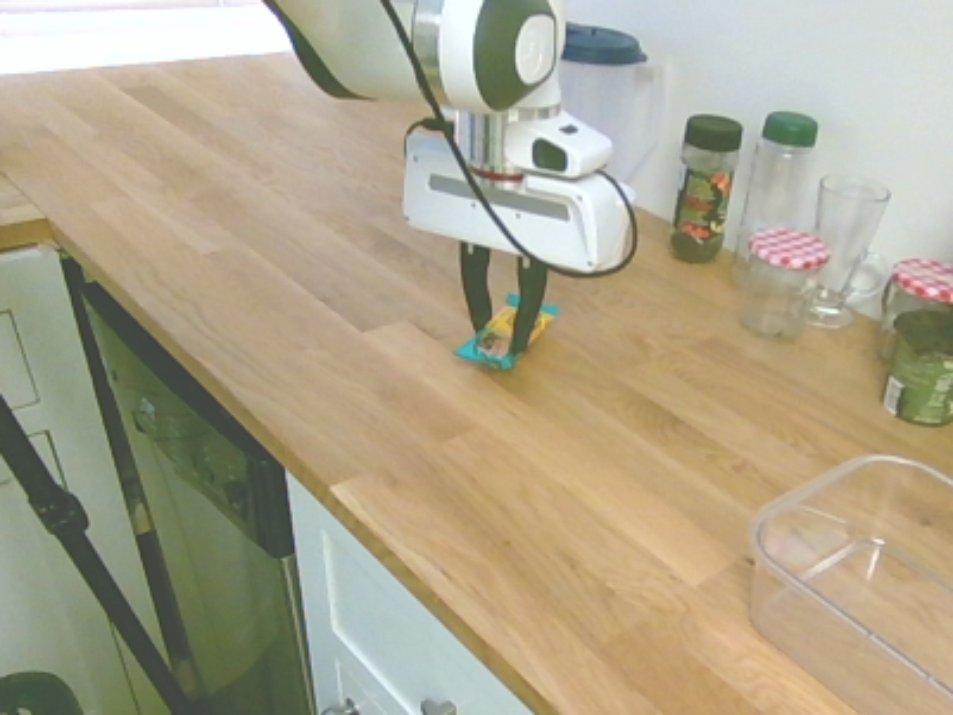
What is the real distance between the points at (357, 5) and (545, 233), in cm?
22.4
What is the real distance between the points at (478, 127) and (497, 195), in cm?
6.6
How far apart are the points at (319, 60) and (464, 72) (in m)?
0.11
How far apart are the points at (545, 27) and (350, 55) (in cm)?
13.7
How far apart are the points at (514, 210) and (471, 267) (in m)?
0.08
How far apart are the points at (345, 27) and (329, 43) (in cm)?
1.7
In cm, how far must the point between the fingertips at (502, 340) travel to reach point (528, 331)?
3.2
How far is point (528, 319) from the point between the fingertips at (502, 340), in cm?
4.3
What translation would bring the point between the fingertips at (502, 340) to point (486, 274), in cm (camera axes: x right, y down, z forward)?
-1.2, -5.6, -3.0
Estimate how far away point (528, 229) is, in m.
0.79
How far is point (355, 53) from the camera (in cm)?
64.6
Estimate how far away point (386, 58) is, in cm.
64.2
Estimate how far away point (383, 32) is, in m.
0.63
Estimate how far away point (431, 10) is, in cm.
61.9
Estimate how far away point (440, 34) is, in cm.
62.1
